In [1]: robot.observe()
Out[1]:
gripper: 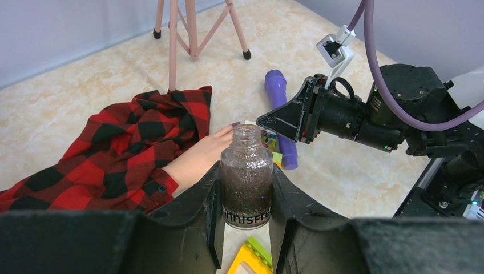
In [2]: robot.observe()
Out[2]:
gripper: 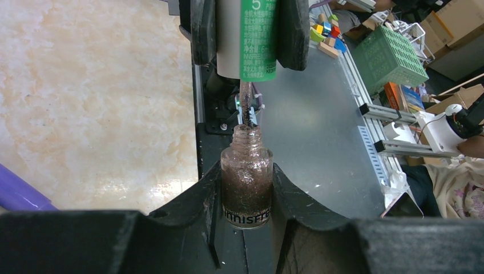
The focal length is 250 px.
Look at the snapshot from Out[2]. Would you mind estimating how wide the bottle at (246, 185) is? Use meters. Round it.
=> 0.02 meters
